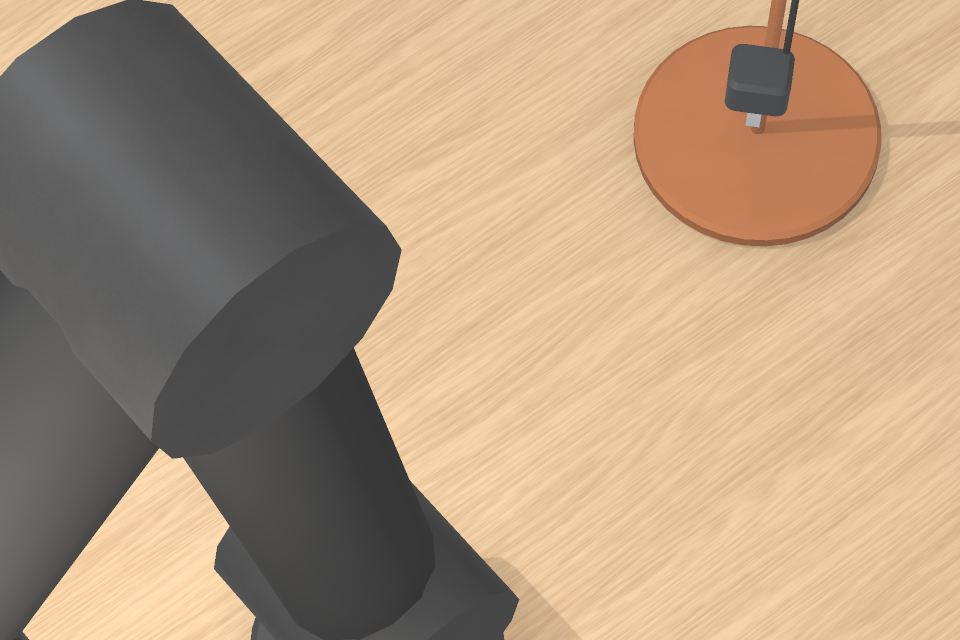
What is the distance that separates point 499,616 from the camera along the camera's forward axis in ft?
4.11

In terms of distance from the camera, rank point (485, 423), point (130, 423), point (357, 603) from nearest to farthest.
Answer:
point (130, 423)
point (357, 603)
point (485, 423)

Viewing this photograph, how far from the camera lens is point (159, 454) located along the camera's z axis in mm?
1438

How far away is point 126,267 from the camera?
78.6 centimetres

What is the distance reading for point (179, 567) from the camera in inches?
55.43

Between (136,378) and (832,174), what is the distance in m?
0.78

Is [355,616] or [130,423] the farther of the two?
[355,616]

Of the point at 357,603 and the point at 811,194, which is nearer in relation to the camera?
the point at 357,603

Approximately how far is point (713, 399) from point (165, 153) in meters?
0.70

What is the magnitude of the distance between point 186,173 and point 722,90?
775mm

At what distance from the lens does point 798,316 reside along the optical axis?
1469 mm

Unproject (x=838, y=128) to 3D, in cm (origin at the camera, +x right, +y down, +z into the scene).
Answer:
(21.7, -11.6, 150.8)

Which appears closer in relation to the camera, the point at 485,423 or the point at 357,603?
the point at 357,603

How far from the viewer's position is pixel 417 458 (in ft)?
4.71

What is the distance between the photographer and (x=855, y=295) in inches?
58.05

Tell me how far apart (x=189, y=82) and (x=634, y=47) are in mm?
768

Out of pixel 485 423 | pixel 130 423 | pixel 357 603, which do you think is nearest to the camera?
pixel 130 423

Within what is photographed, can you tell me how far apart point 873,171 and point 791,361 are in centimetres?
13.2

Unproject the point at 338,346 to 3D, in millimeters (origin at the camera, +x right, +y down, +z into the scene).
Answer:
(-49, 9, 858)

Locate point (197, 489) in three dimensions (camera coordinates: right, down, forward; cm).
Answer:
(-16.2, 9.7, 142.8)

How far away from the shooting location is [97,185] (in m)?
0.79

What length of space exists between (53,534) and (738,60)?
398 mm

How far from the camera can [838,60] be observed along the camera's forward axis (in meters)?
1.53
